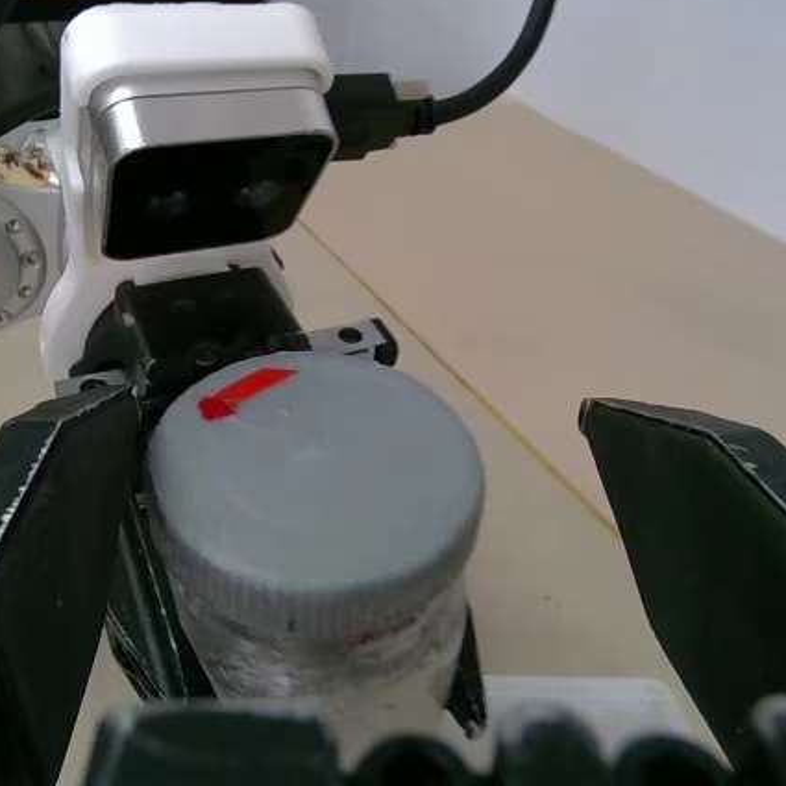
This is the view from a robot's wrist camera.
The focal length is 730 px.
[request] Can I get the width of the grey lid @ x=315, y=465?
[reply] Close to 4.4 cm.
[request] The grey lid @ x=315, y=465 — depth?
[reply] Depth: 9.9 cm.
